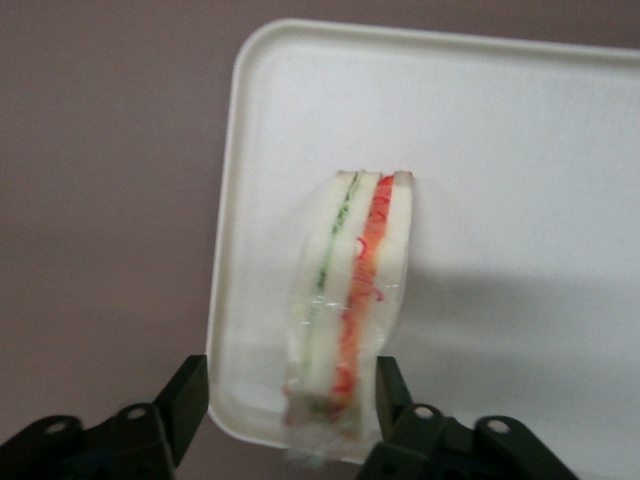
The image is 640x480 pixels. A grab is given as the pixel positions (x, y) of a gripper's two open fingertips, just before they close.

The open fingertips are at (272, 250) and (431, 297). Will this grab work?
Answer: Yes

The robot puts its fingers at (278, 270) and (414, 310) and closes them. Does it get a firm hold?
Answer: Yes

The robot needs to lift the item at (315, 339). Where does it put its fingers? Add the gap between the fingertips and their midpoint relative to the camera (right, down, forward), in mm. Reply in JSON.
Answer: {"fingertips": [[272, 279], [417, 316]], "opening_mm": 71, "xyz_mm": [10, 25, 185]}

